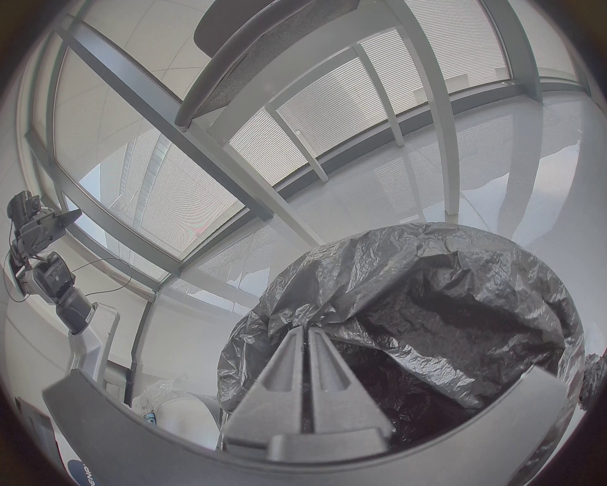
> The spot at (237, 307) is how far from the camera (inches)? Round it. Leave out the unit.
22
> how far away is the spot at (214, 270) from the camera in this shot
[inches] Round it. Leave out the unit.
34
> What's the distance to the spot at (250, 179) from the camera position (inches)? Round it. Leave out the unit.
11
